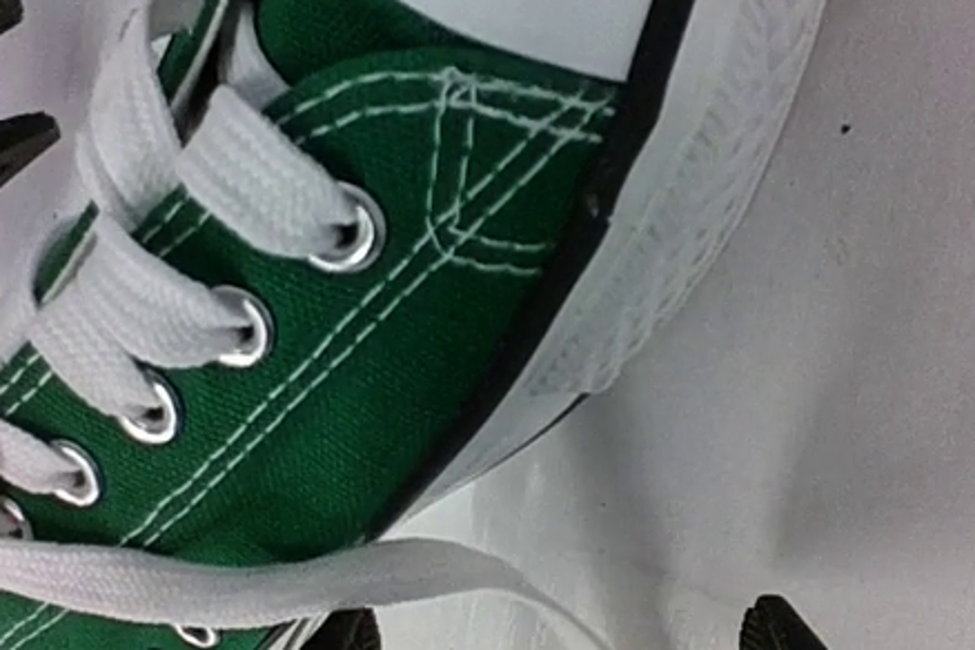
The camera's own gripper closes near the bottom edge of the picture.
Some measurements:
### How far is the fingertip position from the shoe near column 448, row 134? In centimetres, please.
6.7 centimeters

